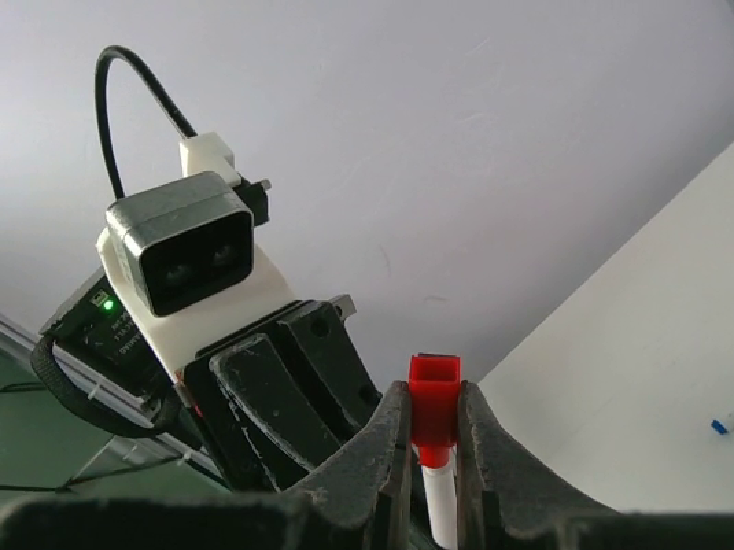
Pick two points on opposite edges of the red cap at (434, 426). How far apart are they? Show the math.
Actual size ≈ 3.1 cm
Endpoints: (434, 355), (434, 467)
Size in pixels = 467 − 355 = 112 px
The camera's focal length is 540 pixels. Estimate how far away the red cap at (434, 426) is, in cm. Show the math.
Depth = focal length × actual size / size in pixels = 540 × 3.1 / 112 = 14.9 cm
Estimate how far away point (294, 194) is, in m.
0.71
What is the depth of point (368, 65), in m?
0.68
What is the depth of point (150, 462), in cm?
75.9
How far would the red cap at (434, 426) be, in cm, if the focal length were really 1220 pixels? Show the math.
Depth = focal length × actual size / size in pixels = 1220 × 3.1 / 112 = 33.8 cm
